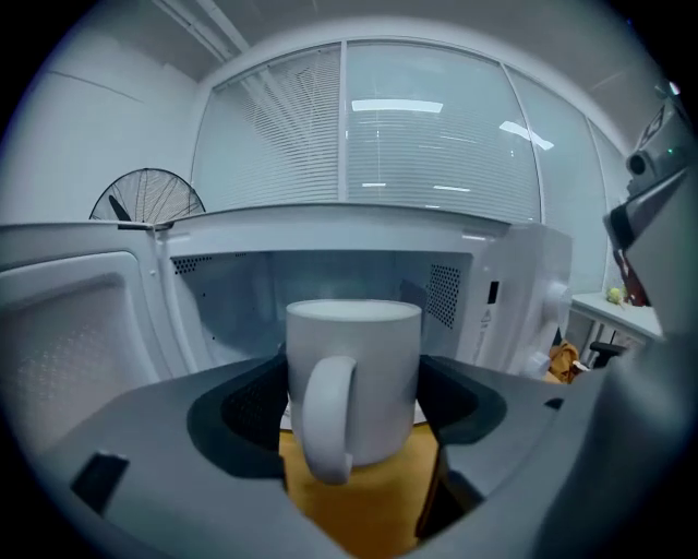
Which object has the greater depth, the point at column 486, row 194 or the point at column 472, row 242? the point at column 486, row 194
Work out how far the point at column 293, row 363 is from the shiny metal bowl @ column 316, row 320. I can't find the shiny metal bowl in this picture.
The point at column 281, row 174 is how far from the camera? 713 mm
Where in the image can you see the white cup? column 354, row 376
